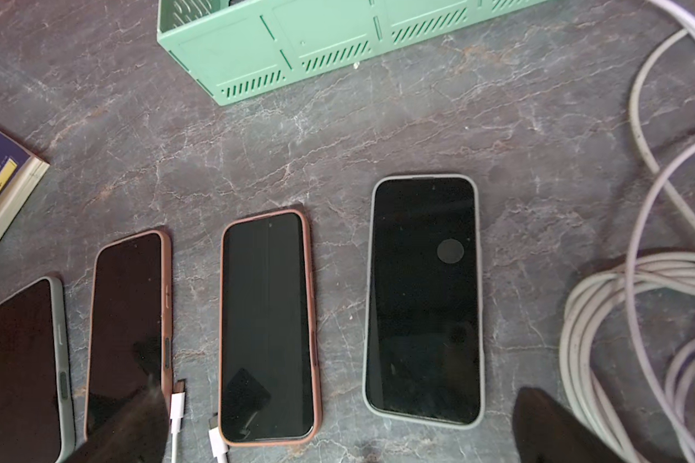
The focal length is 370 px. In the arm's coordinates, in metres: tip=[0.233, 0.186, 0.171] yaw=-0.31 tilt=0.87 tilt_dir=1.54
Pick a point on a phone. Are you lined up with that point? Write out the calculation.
Phone: pixel (424, 354)
Spot straight below the gripper: (412, 378)
Offset right in the image ≈ 0.007 m
Offset up in the image ≈ 0.013 m
Image right, in the arm's axes = (cos(yaw), sin(yaw)) = (cos(-0.31), sin(-0.31)) = (0.952, -0.305)
Image up, in the arm's axes = (-sin(yaw), cos(yaw)) = (0.305, 0.952)
Move = offset right · image right + offset up · image up = 0.007 · (0.952, -0.305) + 0.013 · (0.305, 0.952) = (0.011, 0.010) m
Goal = tip + move = (0.233, 0.186) + (0.011, 0.010) = (0.244, 0.196) m
Distance to move = √(0.011² + 0.010²) = 0.015 m
Lined up (within 0.02 m)? 0.015 < 0.02, so yes
